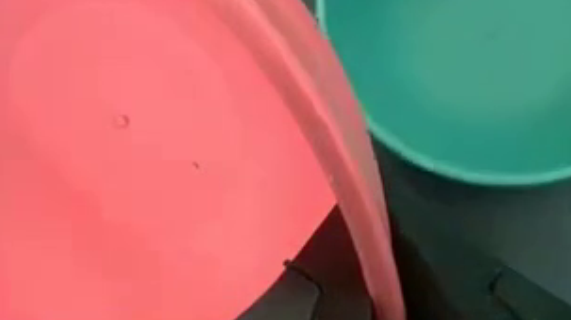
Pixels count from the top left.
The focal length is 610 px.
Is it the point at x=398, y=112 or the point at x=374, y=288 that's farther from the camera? The point at x=398, y=112.
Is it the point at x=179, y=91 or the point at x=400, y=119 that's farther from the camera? The point at x=400, y=119.
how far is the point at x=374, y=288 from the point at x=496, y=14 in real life 255 mm.
